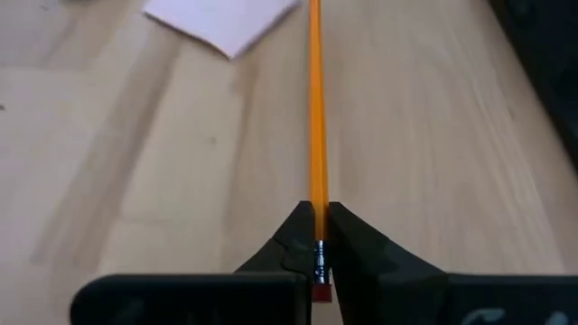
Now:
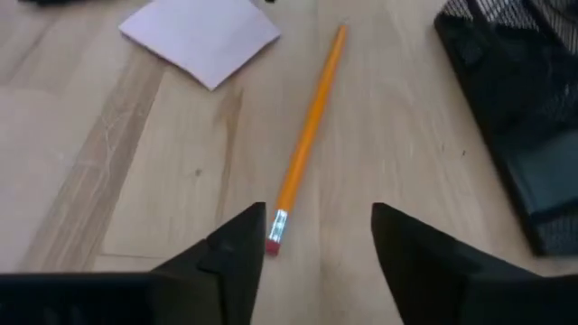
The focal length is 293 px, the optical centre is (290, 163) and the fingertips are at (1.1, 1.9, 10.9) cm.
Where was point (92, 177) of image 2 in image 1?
[115, 146]
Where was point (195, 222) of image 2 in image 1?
[208, 191]
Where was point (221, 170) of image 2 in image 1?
[237, 138]
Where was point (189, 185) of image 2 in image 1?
[204, 154]
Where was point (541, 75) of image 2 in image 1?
out of view
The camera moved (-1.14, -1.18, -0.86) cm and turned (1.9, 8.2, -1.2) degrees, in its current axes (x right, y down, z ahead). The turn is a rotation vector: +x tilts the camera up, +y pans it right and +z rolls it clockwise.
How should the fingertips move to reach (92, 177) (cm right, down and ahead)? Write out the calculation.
Same point in image 1: (115, 146)
Lens distortion: small
Corrected for the turn = (115, 146) rotated by (-1.9, -8.2, 1.2) degrees = (53, 150)
Shift in x = 53 - 92 = -39 px
Pixels from centre = 53 - 290 = -237 px
Depth = (focal length · move right - pixels from centre · move ahead) / shift = (293 · (-1.14) - (-237) · (-0.86)) / (-39) = (-334.02 - 203.82) / (-39) = -537.84 / (-39) = 13.8 cm
Right of the camera = (x - centre x) · depth / focal length = (92 - 290) · 13.8 / 293 = -9.3 cm
Down from the camera = (y - centre y) · depth / focal length = (177 - 163) · 13.8 / 293 = 0.7 cm
Offset = (right, down, depth) - fingertips = (-9.3, 0.7, 13.8) - (1.1, 1.9, 10.9) = (-10.4, -1.2, 2.9) cm
Between the fingers? no
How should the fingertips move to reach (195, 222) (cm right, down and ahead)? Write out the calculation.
Same point in image 1: (208, 191)
Lens distortion: small
Corrected for the turn = (208, 191) rotated by (-1.9, -8.2, 1.2) degrees = (159, 200)
Shift in x = 159 - 195 = -36 px
Pixels from centre = 159 - 290 = -131 px
Depth = (focal length · move right - pixels from centre · move ahead) / shift = (293 · (-1.14) - (-131) · (-0.86)) / (-36) = (-334.02 - 112.66) / (-36) = -446.68 / (-36) = 12.4 cm
Right of the camera = (x - centre x) · depth / focal length = (195 - 290) · 12.4 / 293 = -4.0 cm
Down from the camera = (y - centre y) · depth / focal length = (222 - 163) · 12.4 / 293 = 2.5 cm
Offset = (right, down, depth) - fingertips = (-4.0, 2.5, 12.4) - (1.1, 1.9, 10.9) = (-5.1, 0.6, 1.5) cm
Between the fingers? no
